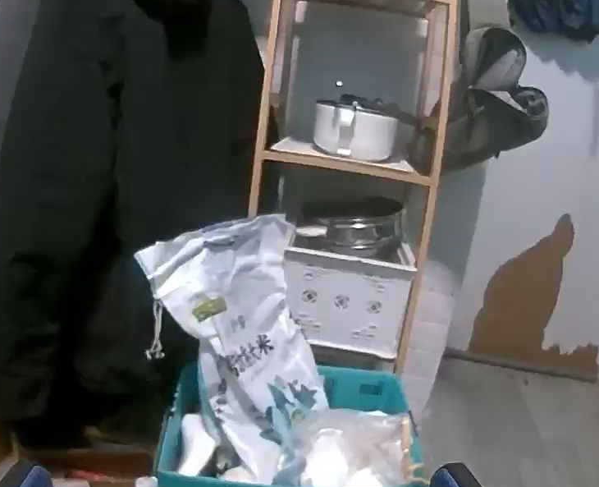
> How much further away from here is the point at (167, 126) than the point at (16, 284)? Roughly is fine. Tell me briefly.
Close to 10 centimeters.
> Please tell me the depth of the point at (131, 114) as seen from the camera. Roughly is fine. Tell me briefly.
About 65 centimeters from the camera.
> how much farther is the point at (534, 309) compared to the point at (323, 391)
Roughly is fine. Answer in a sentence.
The point at (534, 309) is 90 centimeters farther back.
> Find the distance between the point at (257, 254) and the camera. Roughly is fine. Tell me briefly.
Around 71 centimeters.
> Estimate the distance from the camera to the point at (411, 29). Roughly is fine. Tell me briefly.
Maybe 102 centimeters.
